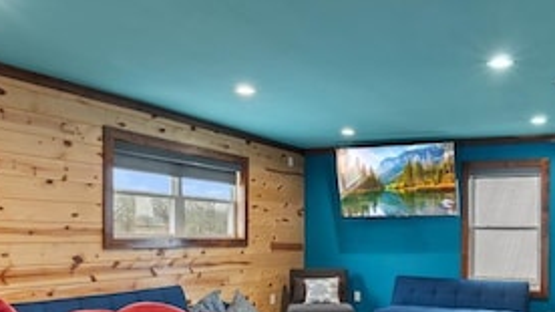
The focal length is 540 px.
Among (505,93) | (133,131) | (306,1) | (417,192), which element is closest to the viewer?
(306,1)

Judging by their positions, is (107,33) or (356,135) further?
(356,135)

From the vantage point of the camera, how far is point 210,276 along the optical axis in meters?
5.96

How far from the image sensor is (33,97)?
4686 mm

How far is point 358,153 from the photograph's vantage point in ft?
23.0

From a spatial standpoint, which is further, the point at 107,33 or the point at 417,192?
the point at 417,192

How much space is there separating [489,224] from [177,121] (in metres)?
3.77

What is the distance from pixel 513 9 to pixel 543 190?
391 centimetres

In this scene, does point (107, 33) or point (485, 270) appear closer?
point (107, 33)

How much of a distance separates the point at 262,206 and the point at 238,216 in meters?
0.45

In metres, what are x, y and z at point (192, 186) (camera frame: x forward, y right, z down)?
(6.03, -0.84, 0.35)

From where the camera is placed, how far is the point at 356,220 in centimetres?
719

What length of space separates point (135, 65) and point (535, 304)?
490 cm

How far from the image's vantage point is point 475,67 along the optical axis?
372cm

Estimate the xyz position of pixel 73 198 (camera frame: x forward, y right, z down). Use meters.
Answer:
(4.84, -1.59, 0.38)

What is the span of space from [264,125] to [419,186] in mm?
2004

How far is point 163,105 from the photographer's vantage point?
5.54 meters

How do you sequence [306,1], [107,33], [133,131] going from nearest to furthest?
[306,1] < [107,33] < [133,131]

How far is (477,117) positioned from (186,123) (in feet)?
9.70

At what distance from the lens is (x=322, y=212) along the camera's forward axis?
24.6ft

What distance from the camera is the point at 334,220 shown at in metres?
7.39

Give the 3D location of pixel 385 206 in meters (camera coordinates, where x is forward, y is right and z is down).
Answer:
(6.80, 1.39, 0.64)

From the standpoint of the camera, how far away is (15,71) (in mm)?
4563
